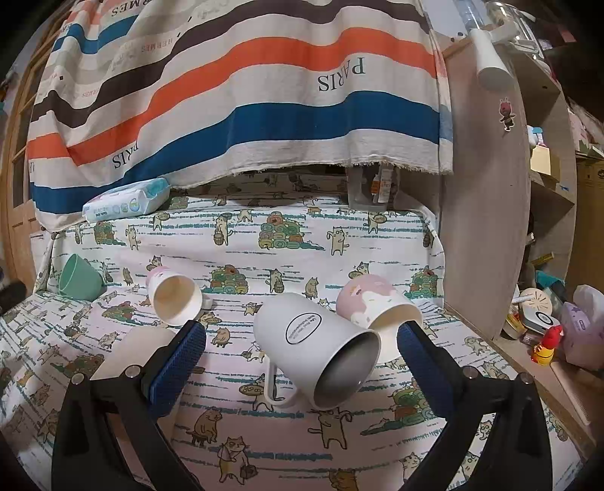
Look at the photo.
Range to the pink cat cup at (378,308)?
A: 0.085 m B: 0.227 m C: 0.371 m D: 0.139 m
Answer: B: 0.227 m
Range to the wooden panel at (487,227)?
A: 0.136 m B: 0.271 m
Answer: B: 0.271 m
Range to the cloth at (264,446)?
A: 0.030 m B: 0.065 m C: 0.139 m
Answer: C: 0.139 m
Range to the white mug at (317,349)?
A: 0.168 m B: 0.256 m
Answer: A: 0.168 m
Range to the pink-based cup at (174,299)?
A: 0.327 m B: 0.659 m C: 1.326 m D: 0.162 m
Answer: A: 0.327 m
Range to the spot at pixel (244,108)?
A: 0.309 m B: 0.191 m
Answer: A: 0.309 m
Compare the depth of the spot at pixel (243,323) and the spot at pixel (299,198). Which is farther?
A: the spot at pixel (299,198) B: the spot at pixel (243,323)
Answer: A: the spot at pixel (299,198)
